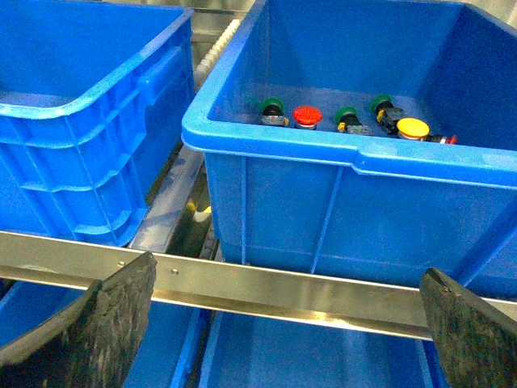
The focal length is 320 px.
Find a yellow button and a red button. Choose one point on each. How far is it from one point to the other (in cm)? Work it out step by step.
Yellow button: pixel (413, 127), depth ≈ 44.9 cm
Red button: pixel (307, 115), depth ≈ 44.9 cm
Offset across the image ≈ 15.0 cm
Depth offset = 44.9 - 44.9 = 0.0 cm
Total distance = √(offset across the image² + depth offset²) = √(15.0² + 0.0²) = 15.0 cm
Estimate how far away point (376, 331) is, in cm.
28.9
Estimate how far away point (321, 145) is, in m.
0.195
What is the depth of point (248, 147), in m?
0.202
